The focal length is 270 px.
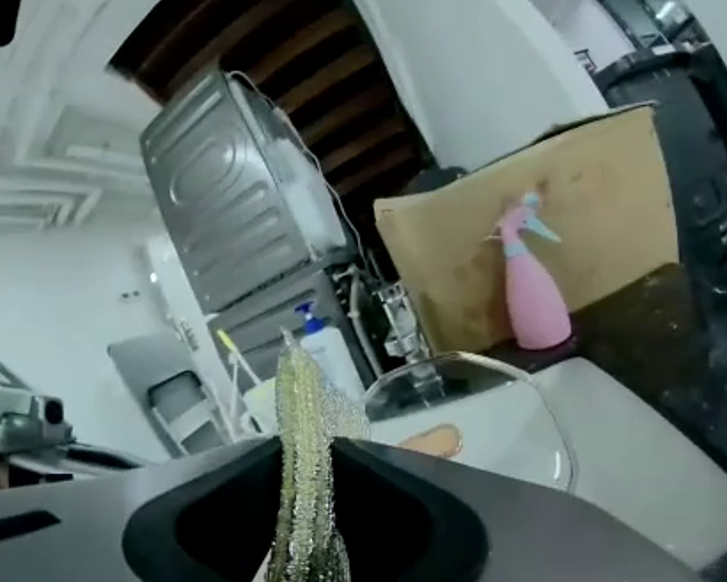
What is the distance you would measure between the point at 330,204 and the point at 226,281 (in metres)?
0.480

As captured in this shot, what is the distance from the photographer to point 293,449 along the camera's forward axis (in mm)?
85

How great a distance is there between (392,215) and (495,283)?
7.88 inches

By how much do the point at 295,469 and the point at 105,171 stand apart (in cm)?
241.1

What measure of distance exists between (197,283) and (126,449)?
1534 mm

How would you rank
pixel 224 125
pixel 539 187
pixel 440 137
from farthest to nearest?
pixel 440 137 → pixel 224 125 → pixel 539 187

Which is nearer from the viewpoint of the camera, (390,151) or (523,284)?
(523,284)

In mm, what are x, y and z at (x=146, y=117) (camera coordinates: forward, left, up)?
(1227, 1363, 1169)

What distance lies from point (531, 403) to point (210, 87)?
1.203 meters

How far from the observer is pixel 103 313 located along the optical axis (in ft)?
4.870

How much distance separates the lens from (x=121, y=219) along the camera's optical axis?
1.912 metres

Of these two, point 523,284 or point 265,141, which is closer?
point 523,284

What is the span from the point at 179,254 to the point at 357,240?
2.288ft

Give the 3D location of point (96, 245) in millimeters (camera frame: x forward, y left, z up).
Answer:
(1601, 2248, 424)

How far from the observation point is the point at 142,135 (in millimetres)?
782

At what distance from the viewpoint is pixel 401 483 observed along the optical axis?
0.062m

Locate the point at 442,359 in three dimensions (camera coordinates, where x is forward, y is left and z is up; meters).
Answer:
(0.404, -0.123, -0.104)

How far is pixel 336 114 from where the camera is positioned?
5.746 ft

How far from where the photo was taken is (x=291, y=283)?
77.8 cm

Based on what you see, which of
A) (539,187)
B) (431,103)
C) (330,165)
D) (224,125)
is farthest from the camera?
(330,165)

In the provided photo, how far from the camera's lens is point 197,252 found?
81.0cm

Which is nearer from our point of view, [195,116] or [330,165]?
[195,116]

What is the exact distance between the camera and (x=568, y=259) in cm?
38.9
